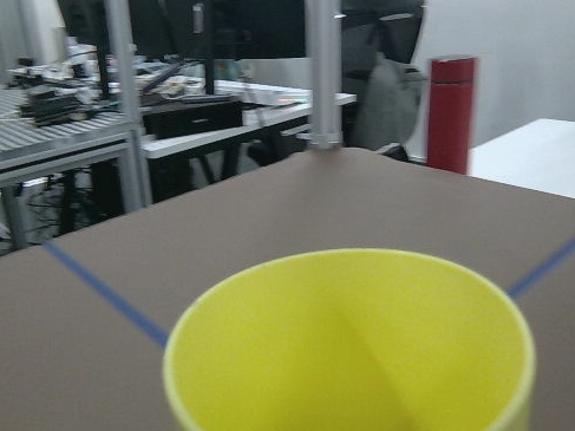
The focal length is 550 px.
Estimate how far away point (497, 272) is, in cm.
47.8
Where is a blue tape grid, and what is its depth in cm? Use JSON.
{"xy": [92, 279], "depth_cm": 50.0}
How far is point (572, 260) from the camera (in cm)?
49.0
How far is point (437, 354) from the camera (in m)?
0.126
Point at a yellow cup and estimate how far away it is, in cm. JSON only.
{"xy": [347, 347], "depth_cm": 13.6}
